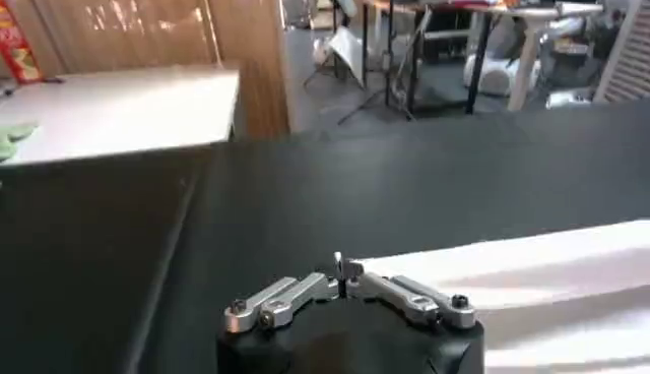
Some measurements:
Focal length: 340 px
Please compare the point at (470,188) and the point at (507,276) and say which is nearer to the camera. the point at (507,276)
Please compare the point at (109,305) and the point at (575,85) and say which is nearer to the camera. the point at (109,305)
How far is the point at (120,321) from where the picture was taken? 29.8 cm
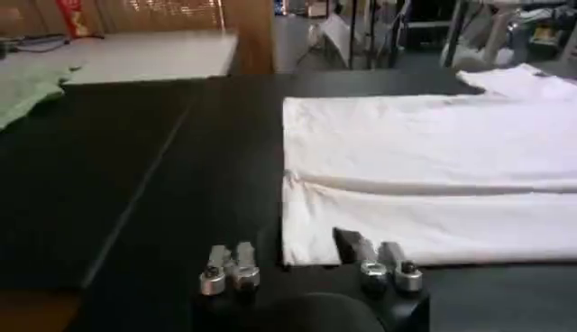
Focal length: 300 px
Please compare the point at (31,112) and the point at (363,161) and say which is nearer to the camera. the point at (363,161)
Please compare the point at (418,23) and the point at (100,115) and say which is nearer to the camera. the point at (100,115)
How far is the point at (496,152) from where the picture was taken? 38.8 cm
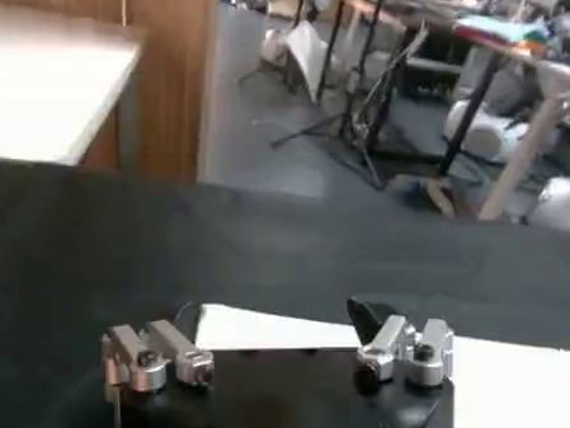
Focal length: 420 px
Please compare the point at (453,219) and the point at (244,276) and say which is nearer to the camera. the point at (244,276)
Please compare the point at (494,266) and the point at (417,123) and say which is nearer to the camera. the point at (494,266)
How far is the point at (326,154) from where the picture was taken? 256.0 cm
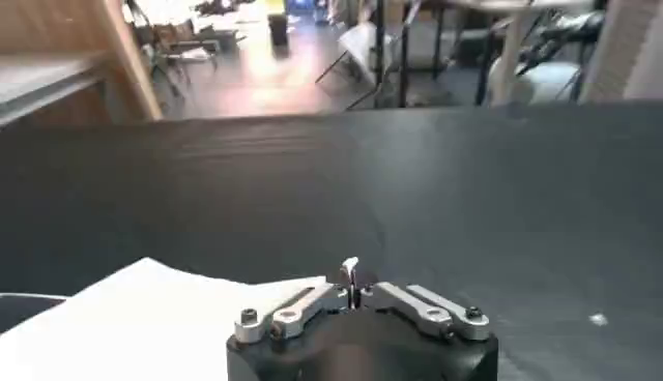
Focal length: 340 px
Please compare the point at (146,175) and the point at (35,347) and say which is nearer to the camera. the point at (35,347)
Please compare the point at (183,326) and the point at (149,41) and say which is nearer to the camera. the point at (183,326)
How far is the point at (156,339) from where the picture was taken? 19.4 cm
